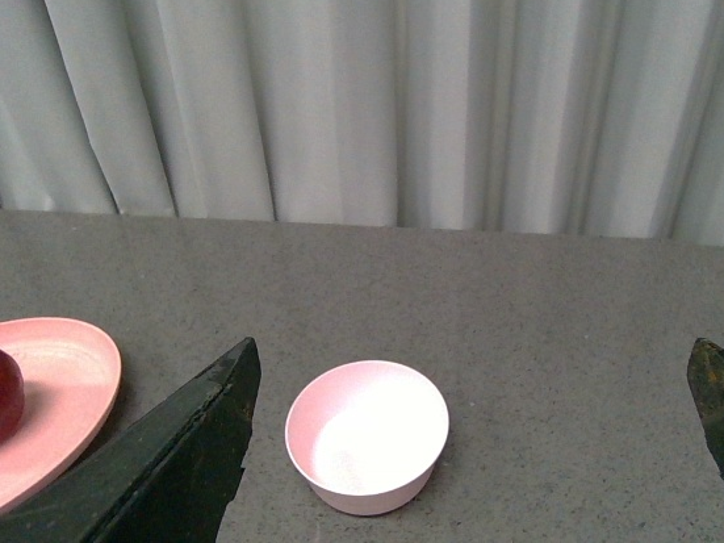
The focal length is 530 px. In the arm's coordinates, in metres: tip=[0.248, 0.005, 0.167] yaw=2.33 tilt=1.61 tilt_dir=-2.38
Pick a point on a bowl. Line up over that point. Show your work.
Bowl: at (369, 437)
Where the gripper would land: below the picture
Offset right in the picture ≈ -0.056 m
Offset up in the picture ≈ 0.223 m
Picture right, in the arm's axes = (cos(yaw), sin(yaw)) = (cos(2.33), sin(2.33)) = (-0.688, 0.725)
Picture up, in the arm's axes = (-sin(yaw), cos(yaw)) = (-0.725, -0.688)
Move = offset right · picture right + offset up · picture up = -0.056 · (-0.688, 0.725) + 0.223 · (-0.725, -0.688) = (-0.123, -0.194) m
New position = tip + move = (0.248, 0.005) + (-0.123, -0.194) = (0.125, -0.189) m
Length of the move = √((-0.123)² + (-0.194)²) = 0.230 m
Lined up before moving (within 0.02 m)? 0.230 ≥ 0.02, so no
